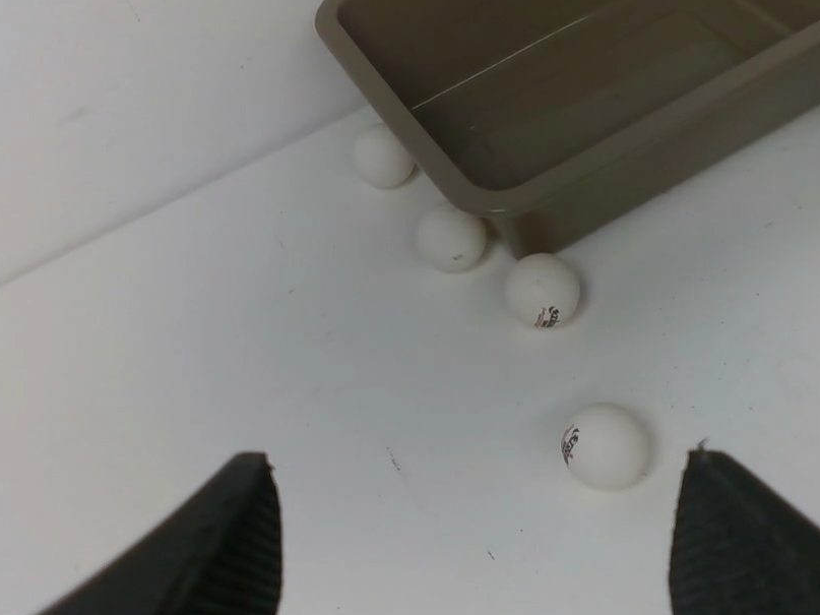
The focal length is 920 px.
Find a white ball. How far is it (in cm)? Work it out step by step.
Pixel: (606, 436)
Edges: (562, 447), (650, 447)
Apparent span = 650 - 562 = 88 px
Physical span: about 4.1 cm
Distance from the camera = focal length * physical span / apparent span = 920 * 4.1 / 88 = 42.9 cm
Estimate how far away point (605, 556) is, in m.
0.425
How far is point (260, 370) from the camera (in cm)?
52.7
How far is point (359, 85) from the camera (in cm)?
52.2
